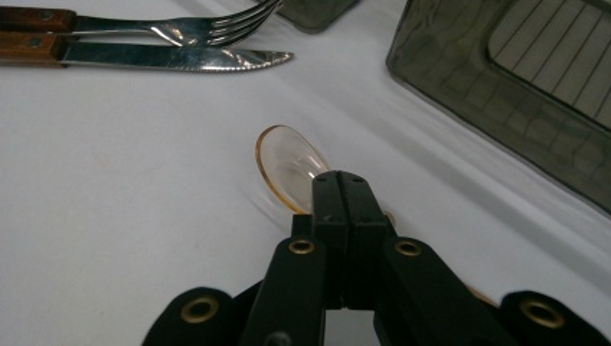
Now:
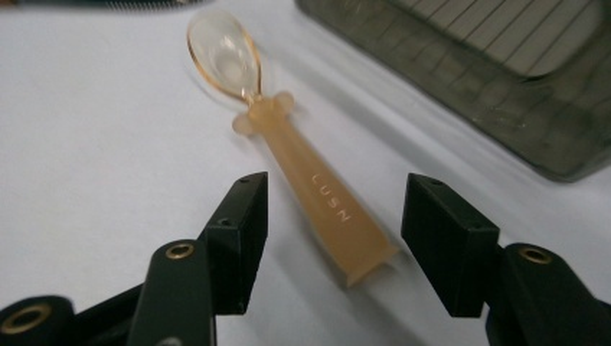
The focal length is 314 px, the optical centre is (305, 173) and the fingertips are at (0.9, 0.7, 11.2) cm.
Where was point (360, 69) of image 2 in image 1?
[470, 147]
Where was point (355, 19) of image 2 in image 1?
[469, 99]
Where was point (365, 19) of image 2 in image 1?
[488, 100]
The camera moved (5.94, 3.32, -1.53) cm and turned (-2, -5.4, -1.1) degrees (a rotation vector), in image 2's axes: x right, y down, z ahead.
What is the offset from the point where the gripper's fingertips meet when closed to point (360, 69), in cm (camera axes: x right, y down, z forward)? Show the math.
In image 1: (470, 147)
Lens distortion: small
Without the rotation = (470, 147) rotated by (2, 5.4, 1.1) degrees = (511, 138)
Shift in x = 511 - 360 = 151 px
Pixels from centre = 511 - 305 = 206 px
Depth = (focal length * move right - pixels from centre * move ahead) / shift = (314 * 5.94 - 206 * (-1.53)) / 151 = (1865.16 - (-315.18)) / 151 = 2180.34 / 151 = 14.4 cm
Right of the camera = (x - centre x) * depth / focal length = (360 - 305) * 14.4 / 314 = 2.5 cm
Down from the camera = (y - centre y) * depth / focal length = (69 - 173) * 14.4 / 314 = -4.8 cm
From the fingertips = (right, down, depth) - fingertips = (2.5, -4.8, 14.4) - (0.9, 0.7, 11.2) = (1.6, -5.5, 3.2) cm
Would the fingertips close on that exact spot? no
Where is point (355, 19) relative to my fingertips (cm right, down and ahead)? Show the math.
In image 1: (469, 99)
Lens distortion: small
Without the rotation = (469, 99) rotated by (2, 5.4, 1.1) degrees = (512, 86)
Shift in x = 512 - 355 = 157 px
Pixels from centre = 512 - 305 = 207 px
Depth = (focal length * move right - pixels from centre * move ahead) / shift = (314 * 5.94 - 207 * (-1.53)) / 157 = (1865.16 - (-316.71)) / 157 = 2181.87 / 157 = 13.9 cm
Right of the camera = (x - centre x) * depth / focal length = (355 - 305) * 13.9 / 314 = 2.2 cm
Down from the camera = (y - centre y) * depth / focal length = (19 - 173) * 13.9 / 314 = -6.8 cm
From the fingertips = (right, down, depth) - fingertips = (2.2, -6.8, 13.9) - (0.9, 0.7, 11.2) = (1.3, -7.5, 2.7) cm
Would the fingertips close on that exact spot? no
